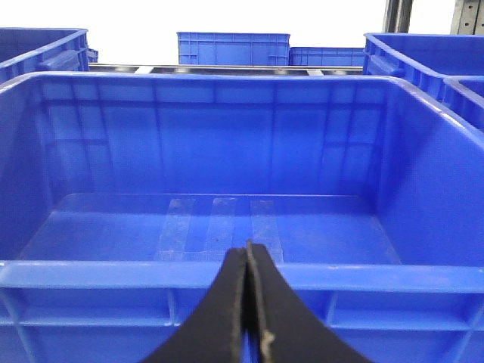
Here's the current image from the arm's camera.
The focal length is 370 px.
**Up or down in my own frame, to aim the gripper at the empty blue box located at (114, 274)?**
Down.

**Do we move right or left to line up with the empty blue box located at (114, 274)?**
Left.

